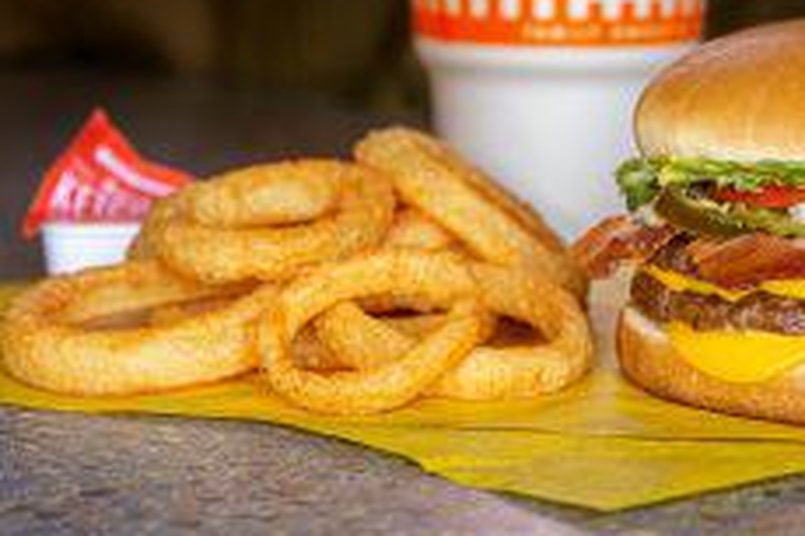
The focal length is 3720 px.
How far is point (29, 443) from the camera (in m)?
0.853
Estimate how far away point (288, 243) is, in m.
0.898
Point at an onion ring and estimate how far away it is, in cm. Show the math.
Pixel: (484, 359)
Endpoints: (320, 338), (593, 341)
Span in the image = √((593 - 320)² + (341 - 338)²) = 273 px
Physical span ≈ 6.5 cm
Distance = focal length × physical span / span in the image = 3720 × 6.5 / 273 = 88.6 cm
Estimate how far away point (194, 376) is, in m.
0.886
